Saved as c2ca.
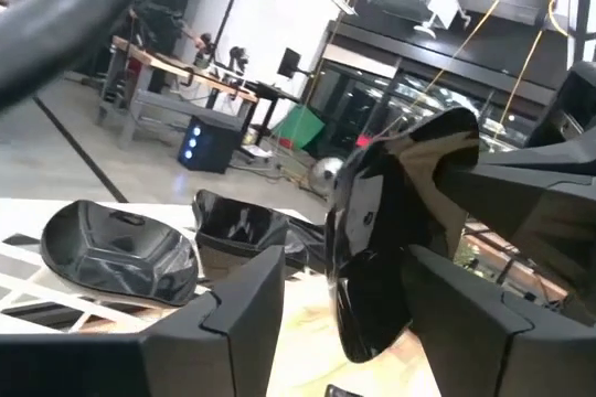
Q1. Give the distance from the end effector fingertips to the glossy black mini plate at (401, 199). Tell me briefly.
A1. I'd put it at 0.036 m.

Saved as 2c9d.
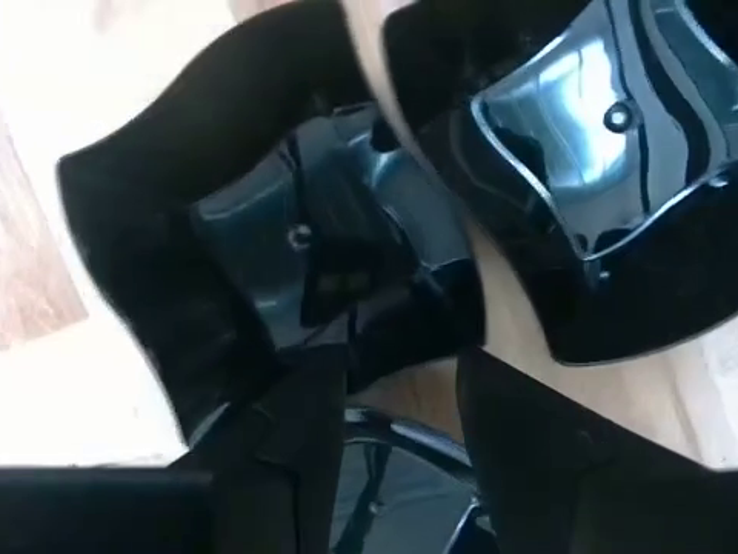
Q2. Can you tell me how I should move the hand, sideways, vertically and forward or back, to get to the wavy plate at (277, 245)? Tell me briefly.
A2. Travel 0.031 m left, 0.016 m up and 0.039 m forward.

